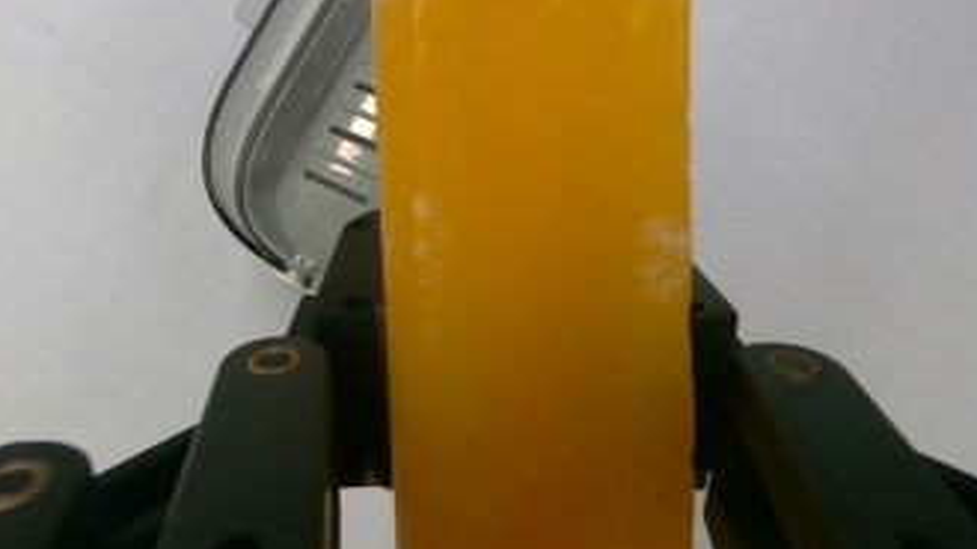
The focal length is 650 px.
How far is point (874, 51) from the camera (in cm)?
22.4
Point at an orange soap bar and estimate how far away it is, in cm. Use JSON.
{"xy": [536, 43], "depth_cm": 7.1}
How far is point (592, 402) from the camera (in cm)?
7.4
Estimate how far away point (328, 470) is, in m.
0.061
